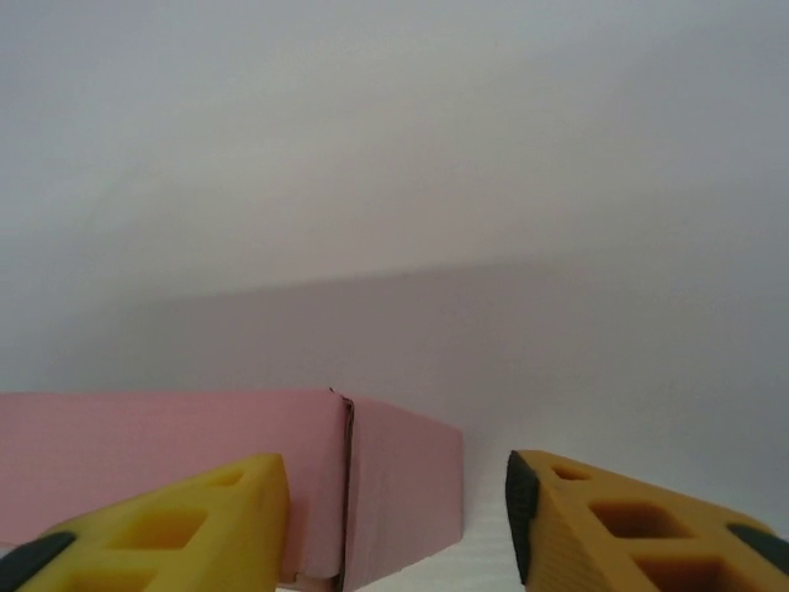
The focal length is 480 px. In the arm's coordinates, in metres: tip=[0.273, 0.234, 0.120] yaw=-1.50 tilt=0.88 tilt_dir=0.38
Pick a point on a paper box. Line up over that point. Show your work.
Paper box: at (395, 482)
Where the gripper would land: (494, 480)
Error right in the picture: about -0.012 m
Error up in the picture: about -0.001 m
Picture right, in the arm's axes = (cos(yaw), sin(yaw)) = (cos(-1.50), sin(-1.50)) = (0.071, -0.997)
Picture up, in the arm's axes = (-sin(yaw), cos(yaw)) = (0.997, 0.071)
Move = error right * picture right + error up * picture up = -0.012 * (0.071, -0.997) + (-0.001) * (0.997, 0.071) = (-0.002, 0.012) m
Target = tip + move = (0.273, 0.234) + (-0.002, 0.012) = (0.271, 0.246) m
Distance to move = sqrt((-0.002)^2 + 0.012^2) = 0.012 m
Already lined up (within 0.02 m)? 0.012 < 0.02, so yes
